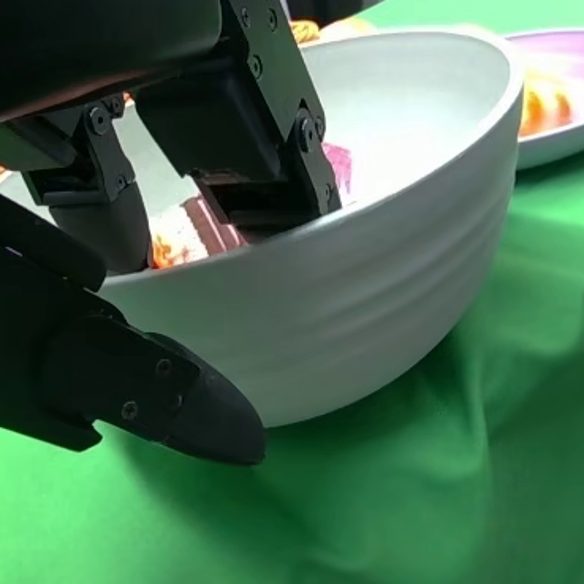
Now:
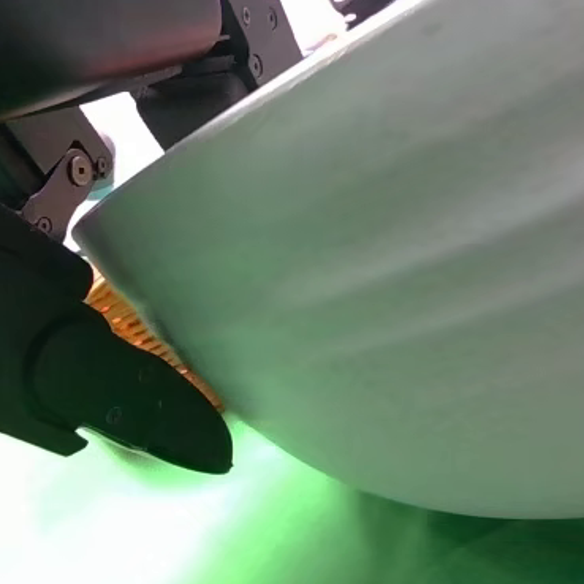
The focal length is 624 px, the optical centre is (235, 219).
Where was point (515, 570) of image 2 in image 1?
[197, 479]
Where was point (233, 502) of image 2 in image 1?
hidden
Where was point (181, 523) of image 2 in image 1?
hidden
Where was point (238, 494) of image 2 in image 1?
hidden
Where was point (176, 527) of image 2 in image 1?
hidden
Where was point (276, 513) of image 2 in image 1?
hidden
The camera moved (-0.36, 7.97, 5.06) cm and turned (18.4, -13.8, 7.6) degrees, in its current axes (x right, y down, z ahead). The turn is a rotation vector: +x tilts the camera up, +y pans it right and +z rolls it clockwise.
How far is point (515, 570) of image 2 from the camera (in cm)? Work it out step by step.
In image 1: (197, 479)
Lens distortion: too large to triangulate
Estimated depth ≈ 11.5 cm
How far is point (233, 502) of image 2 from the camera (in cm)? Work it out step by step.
In image 1: hidden, so can't triangulate
Estimated depth ≈ 19.7 cm
